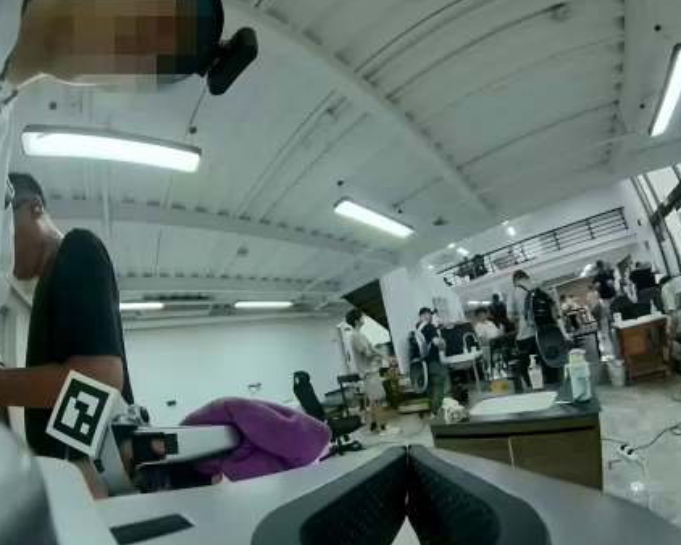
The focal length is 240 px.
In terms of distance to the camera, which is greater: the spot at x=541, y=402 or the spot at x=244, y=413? The spot at x=541, y=402.
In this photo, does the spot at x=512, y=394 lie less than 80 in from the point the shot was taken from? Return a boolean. True
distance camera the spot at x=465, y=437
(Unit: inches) It's roughly 33.6 in from the lens.
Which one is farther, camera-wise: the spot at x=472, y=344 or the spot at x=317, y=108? The spot at x=472, y=344, it's more distant.
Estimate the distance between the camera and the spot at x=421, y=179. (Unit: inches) Depth: 103.3 in.
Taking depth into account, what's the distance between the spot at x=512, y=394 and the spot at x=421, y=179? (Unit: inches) My estimate is 92.9 in.
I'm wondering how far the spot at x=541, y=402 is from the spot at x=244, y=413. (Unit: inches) Best guess: 48.2 in.
